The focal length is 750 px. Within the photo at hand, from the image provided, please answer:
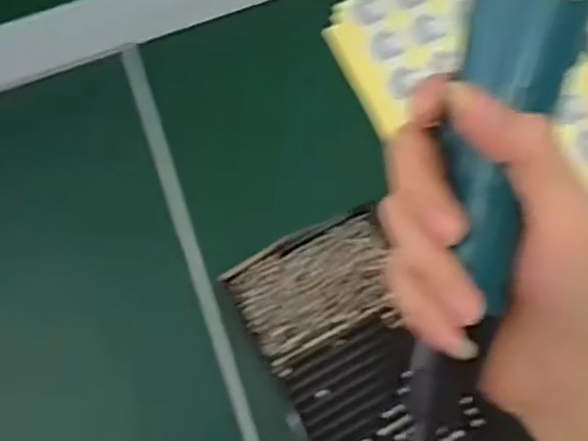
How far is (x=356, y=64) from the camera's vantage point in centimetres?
43.6

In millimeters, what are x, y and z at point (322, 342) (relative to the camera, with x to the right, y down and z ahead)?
(16, 61, 384)

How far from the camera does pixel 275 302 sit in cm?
38.8

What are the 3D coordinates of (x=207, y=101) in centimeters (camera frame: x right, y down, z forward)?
(-5.2, -7.5, 46.4)

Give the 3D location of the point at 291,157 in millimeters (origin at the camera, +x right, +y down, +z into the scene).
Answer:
(0, -43, 497)

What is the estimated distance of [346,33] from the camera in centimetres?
43.8

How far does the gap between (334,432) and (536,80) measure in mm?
199

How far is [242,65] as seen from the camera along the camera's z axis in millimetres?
468

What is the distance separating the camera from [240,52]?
46.4 centimetres

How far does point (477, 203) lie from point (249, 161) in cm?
23.8

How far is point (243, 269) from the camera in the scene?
1.295ft

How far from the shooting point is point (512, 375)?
11.14 inches

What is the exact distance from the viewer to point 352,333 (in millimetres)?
384

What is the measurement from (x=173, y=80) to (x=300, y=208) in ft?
0.397

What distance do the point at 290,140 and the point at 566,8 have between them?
250mm

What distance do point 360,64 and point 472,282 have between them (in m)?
0.209

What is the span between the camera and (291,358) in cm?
38.3
